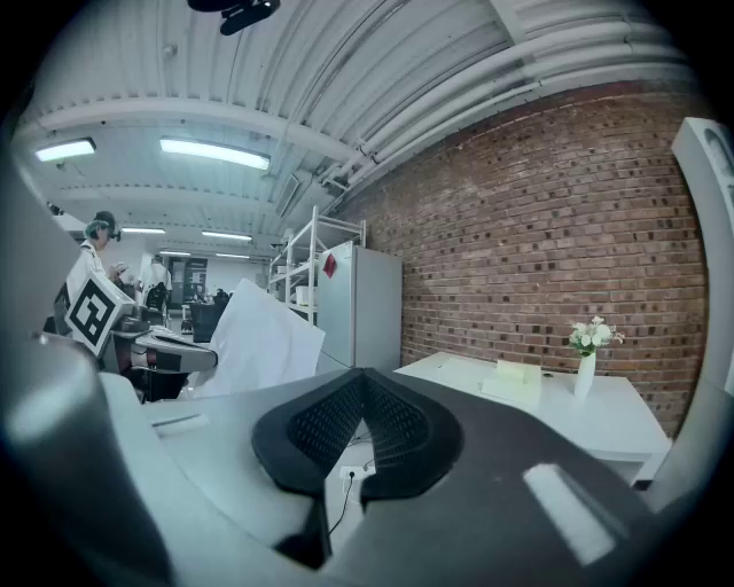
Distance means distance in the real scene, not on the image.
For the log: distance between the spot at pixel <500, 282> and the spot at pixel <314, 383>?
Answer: about 118.8 cm
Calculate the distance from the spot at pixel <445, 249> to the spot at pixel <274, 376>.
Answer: about 130.2 cm
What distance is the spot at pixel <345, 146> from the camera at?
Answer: about 164.0 cm
